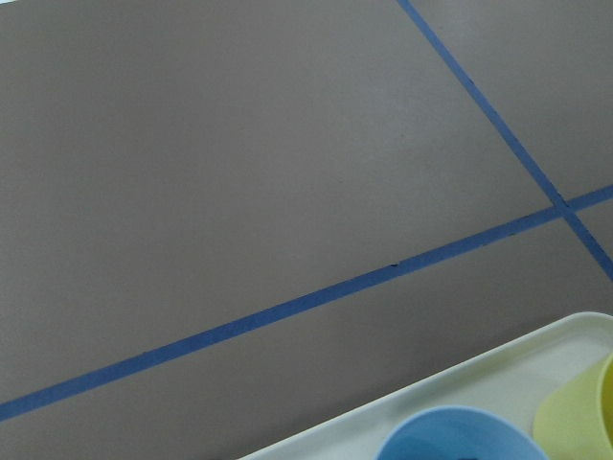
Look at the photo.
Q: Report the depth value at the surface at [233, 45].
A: Roughly 15.9 inches from the viewpoint.
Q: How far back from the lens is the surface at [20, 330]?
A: 10.9 inches from the camera.
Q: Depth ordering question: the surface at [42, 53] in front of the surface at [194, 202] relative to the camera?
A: No.
